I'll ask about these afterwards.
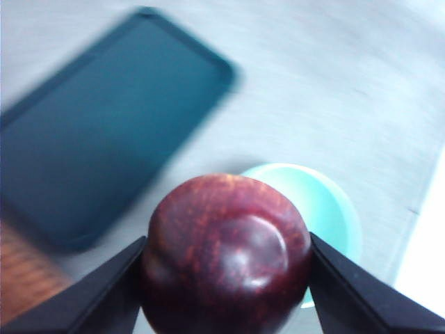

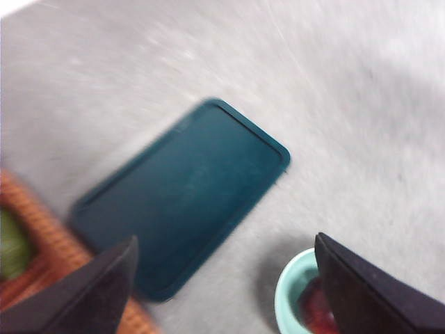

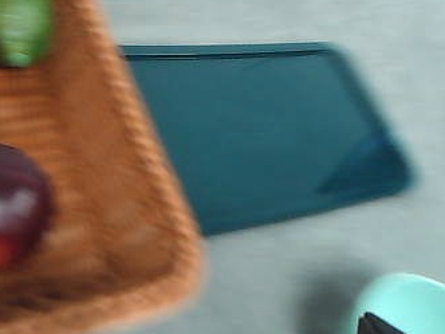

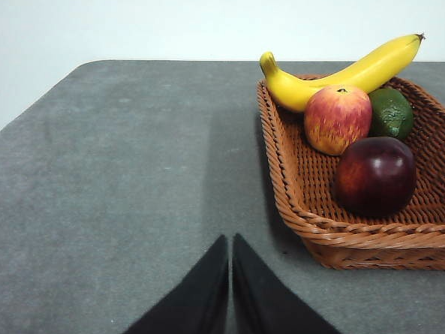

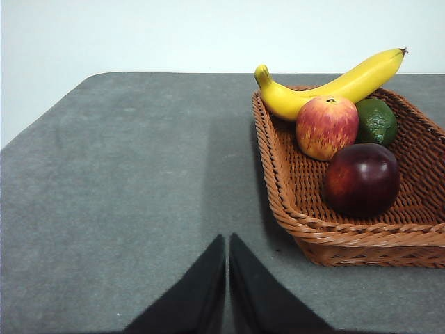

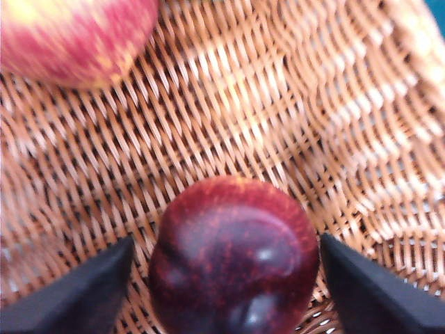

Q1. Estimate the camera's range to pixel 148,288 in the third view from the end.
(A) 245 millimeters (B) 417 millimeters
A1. (A) 245 millimeters

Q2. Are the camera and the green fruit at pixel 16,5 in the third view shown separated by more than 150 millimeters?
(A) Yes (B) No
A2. (A) Yes

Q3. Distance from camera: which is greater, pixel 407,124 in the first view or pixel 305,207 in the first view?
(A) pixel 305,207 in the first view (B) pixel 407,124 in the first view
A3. (B) pixel 407,124 in the first view

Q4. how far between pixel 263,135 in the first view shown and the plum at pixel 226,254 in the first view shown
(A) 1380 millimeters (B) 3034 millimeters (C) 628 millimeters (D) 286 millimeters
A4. (D) 286 millimeters

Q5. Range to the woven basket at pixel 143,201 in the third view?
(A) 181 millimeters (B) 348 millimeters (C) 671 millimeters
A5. (B) 348 millimeters

